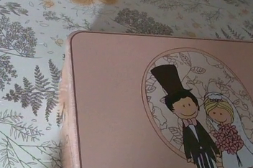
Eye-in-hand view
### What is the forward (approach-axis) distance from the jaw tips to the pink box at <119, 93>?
Approximately 127 mm.

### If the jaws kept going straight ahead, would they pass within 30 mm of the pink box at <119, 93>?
No.

